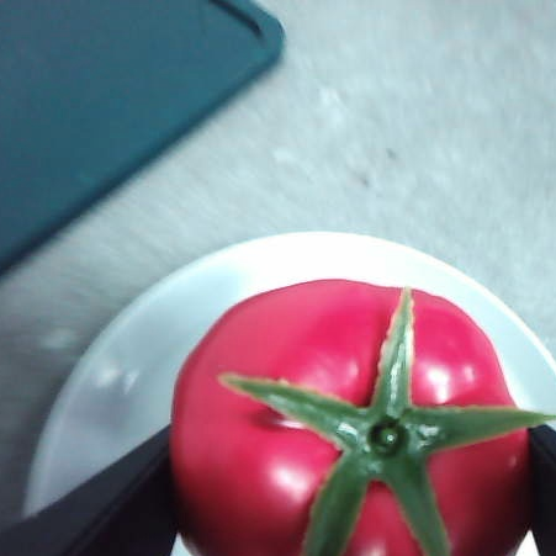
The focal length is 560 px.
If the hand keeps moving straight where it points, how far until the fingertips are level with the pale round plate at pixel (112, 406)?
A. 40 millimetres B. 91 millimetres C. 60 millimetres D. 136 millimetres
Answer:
C. 60 millimetres
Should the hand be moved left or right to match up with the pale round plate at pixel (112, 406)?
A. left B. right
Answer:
A. left
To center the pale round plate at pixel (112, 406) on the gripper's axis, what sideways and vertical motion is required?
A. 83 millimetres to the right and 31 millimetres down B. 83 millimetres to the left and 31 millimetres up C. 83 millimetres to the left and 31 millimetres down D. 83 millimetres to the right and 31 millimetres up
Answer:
C. 83 millimetres to the left and 31 millimetres down
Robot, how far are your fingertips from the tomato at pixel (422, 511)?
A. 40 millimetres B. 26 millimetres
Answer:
A. 40 millimetres
